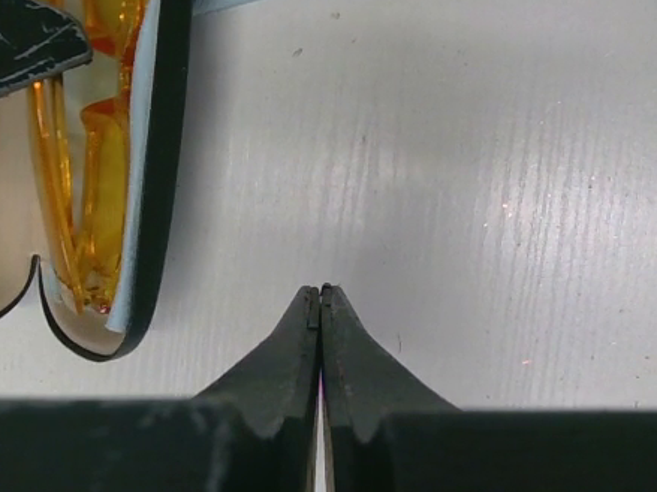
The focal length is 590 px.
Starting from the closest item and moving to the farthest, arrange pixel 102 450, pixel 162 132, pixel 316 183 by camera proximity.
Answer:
pixel 102 450
pixel 162 132
pixel 316 183

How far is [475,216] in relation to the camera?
0.186 meters

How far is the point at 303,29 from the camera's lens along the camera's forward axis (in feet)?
0.618

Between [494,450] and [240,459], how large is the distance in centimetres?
1.6

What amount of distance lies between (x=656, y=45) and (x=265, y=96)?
0.395 ft

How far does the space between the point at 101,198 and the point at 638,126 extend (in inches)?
6.49

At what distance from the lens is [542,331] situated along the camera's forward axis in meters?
0.187

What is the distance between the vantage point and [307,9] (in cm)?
18.7

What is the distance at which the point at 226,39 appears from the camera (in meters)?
0.193

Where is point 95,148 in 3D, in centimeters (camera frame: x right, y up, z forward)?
(-7.2, 3.0, 17.8)

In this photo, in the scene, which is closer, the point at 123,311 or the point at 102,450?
the point at 102,450

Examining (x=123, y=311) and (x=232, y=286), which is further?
(x=232, y=286)

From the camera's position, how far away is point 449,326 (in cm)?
19.2

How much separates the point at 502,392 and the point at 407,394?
12.2 cm

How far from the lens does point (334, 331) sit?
0.110 meters

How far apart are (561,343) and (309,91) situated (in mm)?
115

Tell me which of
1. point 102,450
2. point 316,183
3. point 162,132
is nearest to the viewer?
point 102,450

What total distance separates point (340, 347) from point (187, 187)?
4.72 inches

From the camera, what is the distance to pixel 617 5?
170 mm

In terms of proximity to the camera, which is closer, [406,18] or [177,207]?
[406,18]

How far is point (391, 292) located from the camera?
19.4 cm

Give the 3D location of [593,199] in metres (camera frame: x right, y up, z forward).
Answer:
(0.081, 0.014, 0.179)

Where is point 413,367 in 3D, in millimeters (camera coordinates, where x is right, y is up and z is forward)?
(28, -40, 196)
